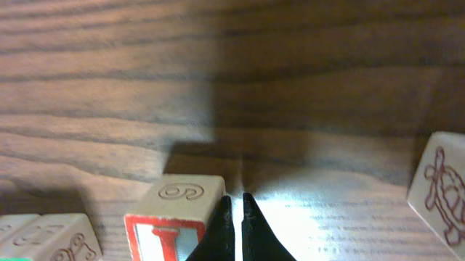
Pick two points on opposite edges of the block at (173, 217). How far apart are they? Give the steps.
Actual span ≈ 3.1 cm
Edge pixels: (124, 217), (209, 217)
Span in the image = 209 − 124 = 85 px
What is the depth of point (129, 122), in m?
0.10
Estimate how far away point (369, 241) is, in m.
0.10
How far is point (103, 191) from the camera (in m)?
0.12
